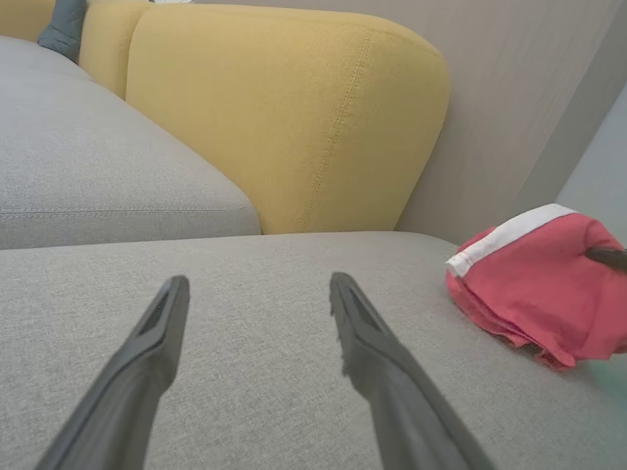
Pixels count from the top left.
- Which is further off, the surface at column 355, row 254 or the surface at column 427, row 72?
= surface at column 427, row 72
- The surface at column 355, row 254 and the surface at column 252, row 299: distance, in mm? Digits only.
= 199
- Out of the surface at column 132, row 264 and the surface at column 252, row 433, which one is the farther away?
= surface at column 132, row 264
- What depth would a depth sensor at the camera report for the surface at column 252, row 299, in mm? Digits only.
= 282
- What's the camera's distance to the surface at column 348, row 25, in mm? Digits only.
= 599
